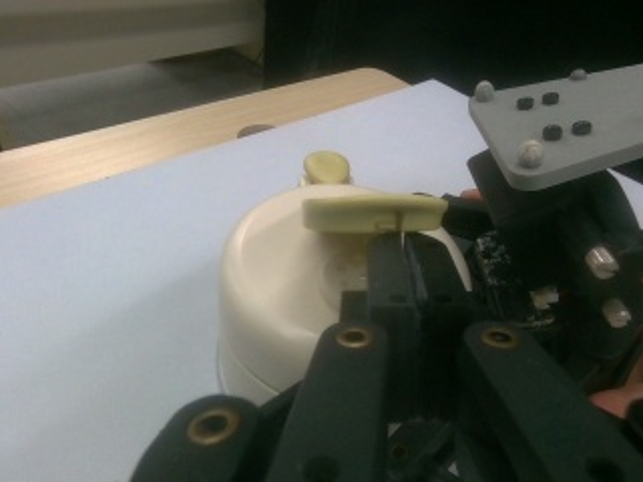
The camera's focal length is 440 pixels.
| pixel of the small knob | (330, 165) |
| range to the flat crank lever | 10.0 cm |
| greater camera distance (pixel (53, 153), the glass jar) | glass jar not found |
